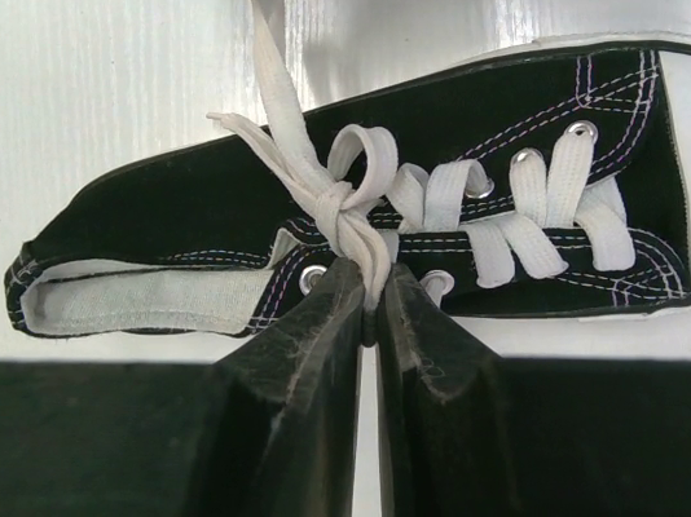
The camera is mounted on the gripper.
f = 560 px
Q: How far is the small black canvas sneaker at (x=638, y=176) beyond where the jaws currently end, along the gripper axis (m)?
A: About 0.025 m along the axis.
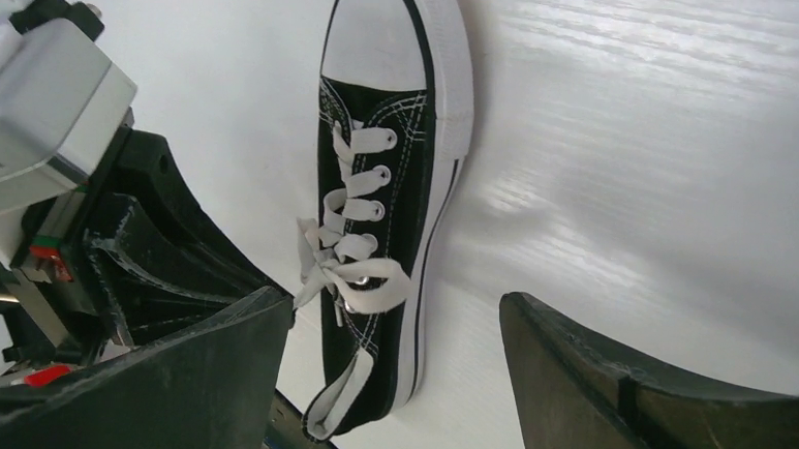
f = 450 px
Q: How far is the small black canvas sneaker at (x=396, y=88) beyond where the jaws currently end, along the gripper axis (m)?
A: About 0.089 m along the axis.
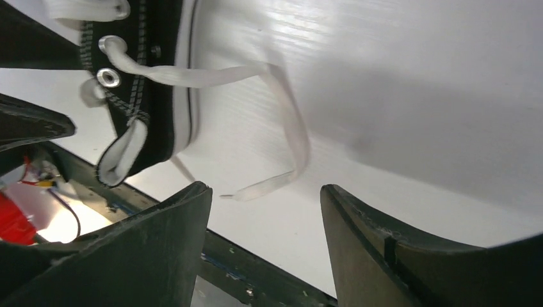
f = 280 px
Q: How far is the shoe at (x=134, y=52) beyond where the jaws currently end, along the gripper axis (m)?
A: About 0.036 m along the axis.
